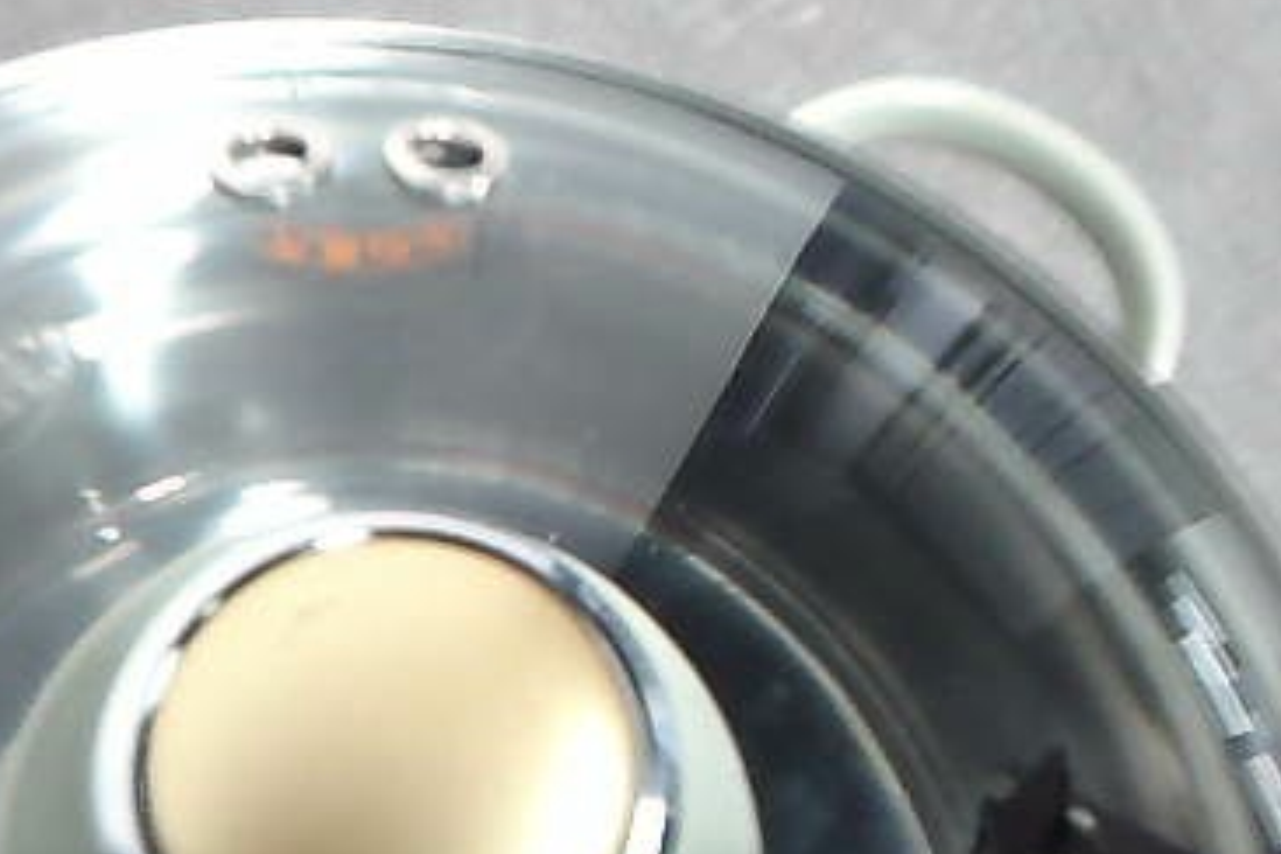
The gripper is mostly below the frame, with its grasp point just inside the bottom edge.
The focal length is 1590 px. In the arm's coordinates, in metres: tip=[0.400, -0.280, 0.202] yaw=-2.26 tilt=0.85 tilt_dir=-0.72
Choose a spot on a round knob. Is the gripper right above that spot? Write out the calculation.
Round knob: pixel (397, 789)
Spot straight below the gripper: (490, 826)
Error right in the image ≈ -0.009 m
Error up in the image ≈ -0.001 m
Image right, in the arm's axes = (cos(yaw), sin(yaw)) = (cos(-2.26), sin(-2.26)) = (-0.636, -0.772)
Image up, in the arm's axes = (-sin(yaw), cos(yaw)) = (0.772, -0.636)
Move = error right × image right + error up × image up = -0.009 × (-0.636, -0.772) + (-0.001) × (0.772, -0.636) = (0.005, 0.008) m
Goal = tip + move = (0.400, -0.280) + (0.005, 0.008) = (0.405, -0.272) m
Length of the move = √(0.005² + 0.008²) = 0.009 m
Lined up (within 0.02 m)? 0.009 < 0.02, so yes
